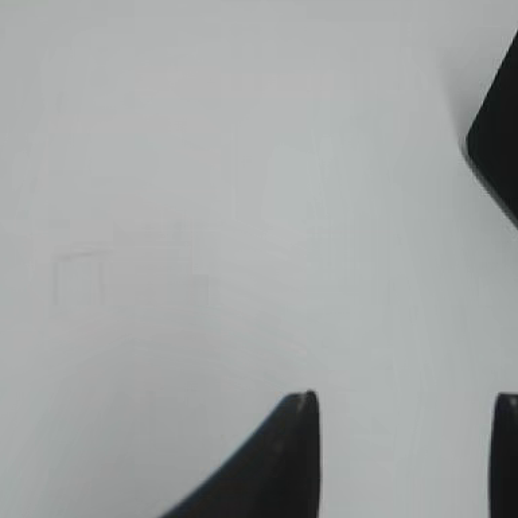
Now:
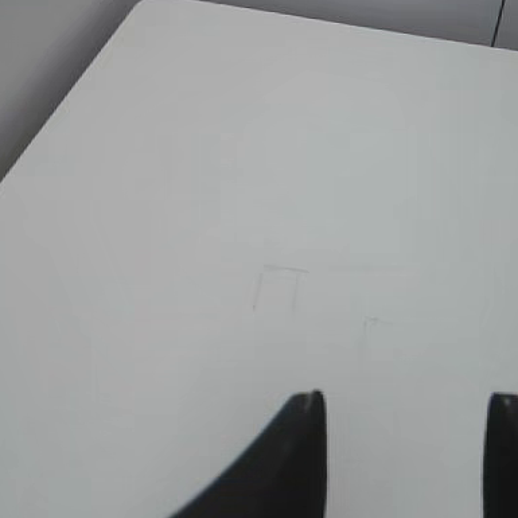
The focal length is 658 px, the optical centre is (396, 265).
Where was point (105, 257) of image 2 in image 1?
out of view
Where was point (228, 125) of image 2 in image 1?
out of view
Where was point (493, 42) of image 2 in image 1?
out of view
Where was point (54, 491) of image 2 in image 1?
out of view
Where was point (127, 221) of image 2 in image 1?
out of view
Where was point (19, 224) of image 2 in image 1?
out of view
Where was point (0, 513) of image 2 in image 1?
out of view
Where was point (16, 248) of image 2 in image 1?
out of view
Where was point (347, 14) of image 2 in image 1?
out of view
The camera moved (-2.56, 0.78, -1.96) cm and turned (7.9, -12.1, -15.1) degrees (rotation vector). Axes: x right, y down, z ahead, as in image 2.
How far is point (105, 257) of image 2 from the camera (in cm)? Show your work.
Same point in image 1: out of view, so can't triangulate
Estimated depth ≈ 41.4 cm
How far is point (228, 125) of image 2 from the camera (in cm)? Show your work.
Same point in image 1: out of view, so can't triangulate
Estimated depth ≈ 51.0 cm
